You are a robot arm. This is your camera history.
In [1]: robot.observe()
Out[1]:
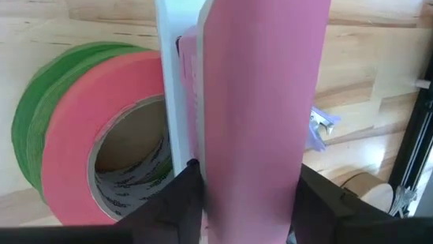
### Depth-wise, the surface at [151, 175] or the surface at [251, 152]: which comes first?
The surface at [251, 152]

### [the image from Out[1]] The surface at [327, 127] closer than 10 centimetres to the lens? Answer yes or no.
No

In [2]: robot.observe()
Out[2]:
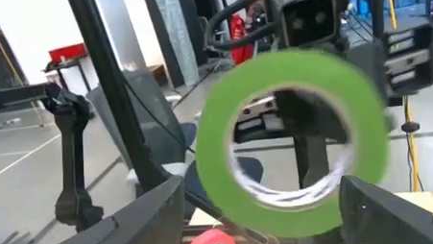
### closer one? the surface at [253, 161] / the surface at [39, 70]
The surface at [253, 161]

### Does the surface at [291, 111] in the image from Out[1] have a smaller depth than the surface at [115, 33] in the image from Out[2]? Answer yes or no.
Yes

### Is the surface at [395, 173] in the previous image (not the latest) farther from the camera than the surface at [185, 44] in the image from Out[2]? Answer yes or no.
No

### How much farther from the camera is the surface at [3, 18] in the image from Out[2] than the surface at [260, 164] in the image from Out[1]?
506.8 centimetres

